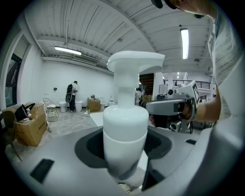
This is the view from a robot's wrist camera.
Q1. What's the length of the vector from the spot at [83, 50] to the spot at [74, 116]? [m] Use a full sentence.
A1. The distance separating the spot at [83, 50] and the spot at [74, 116] is roughly 3.24 m.

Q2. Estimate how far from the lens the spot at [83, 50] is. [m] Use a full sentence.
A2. The spot at [83, 50] sits 2.04 m from the camera.

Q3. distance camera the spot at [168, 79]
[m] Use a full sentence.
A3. The image puts the spot at [168, 79] at a depth of 2.59 m.

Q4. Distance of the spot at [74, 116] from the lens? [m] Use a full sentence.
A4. Seen from the camera, the spot at [74, 116] lies at a depth of 2.13 m.

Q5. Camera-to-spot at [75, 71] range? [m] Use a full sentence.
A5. From the lens, the spot at [75, 71] is about 2.89 m away.

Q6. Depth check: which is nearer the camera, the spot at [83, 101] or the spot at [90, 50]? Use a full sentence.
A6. Between the spot at [83, 101] and the spot at [90, 50], the one that comes first in depth is the spot at [90, 50].

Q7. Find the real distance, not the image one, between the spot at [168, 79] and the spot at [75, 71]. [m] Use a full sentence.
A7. Going straight from the spot at [168, 79] to the spot at [75, 71] covers 5.53 m.

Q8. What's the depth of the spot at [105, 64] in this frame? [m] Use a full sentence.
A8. The camera is separated from the spot at [105, 64] by 3.54 m.

